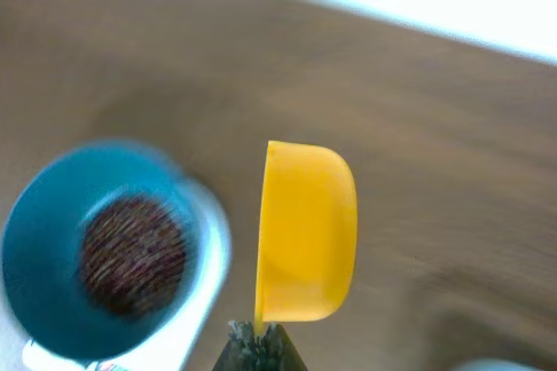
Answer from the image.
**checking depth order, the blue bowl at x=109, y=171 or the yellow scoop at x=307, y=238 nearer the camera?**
the yellow scoop

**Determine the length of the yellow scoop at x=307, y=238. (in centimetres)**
5.0 cm

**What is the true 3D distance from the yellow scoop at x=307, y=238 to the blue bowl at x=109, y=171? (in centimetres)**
28.2 cm

